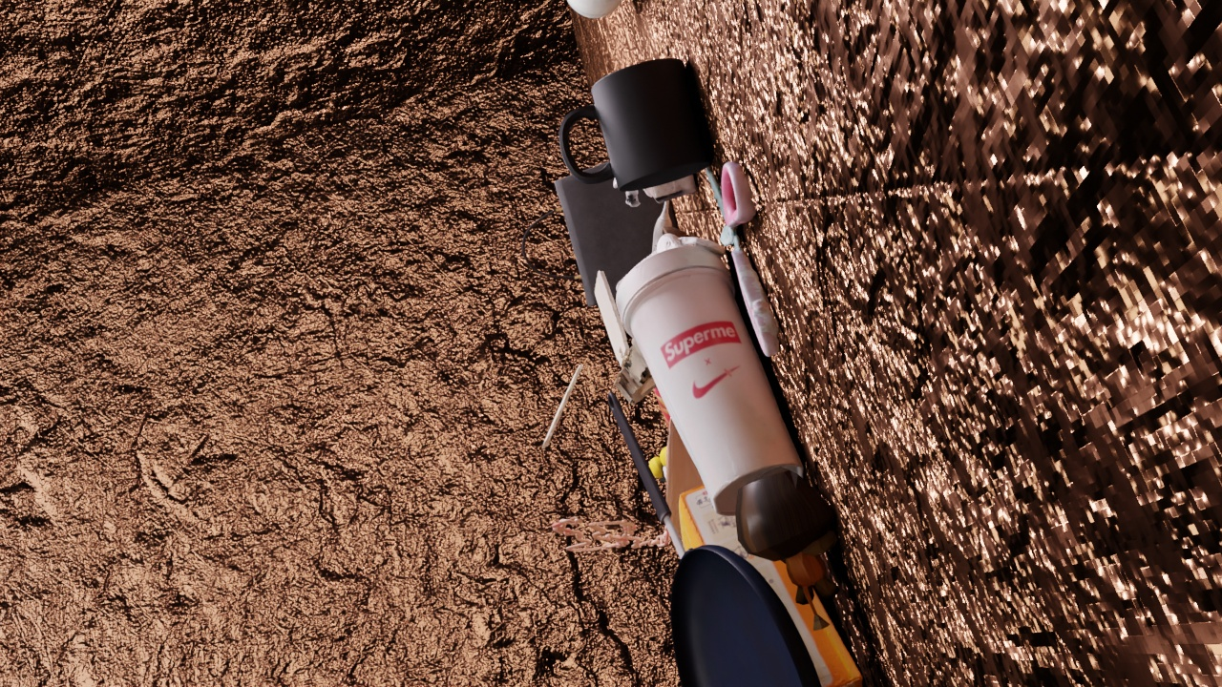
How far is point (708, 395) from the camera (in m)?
0.61
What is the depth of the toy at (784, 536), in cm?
55.3
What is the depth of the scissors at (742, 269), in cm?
58.7
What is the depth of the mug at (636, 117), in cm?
65.3
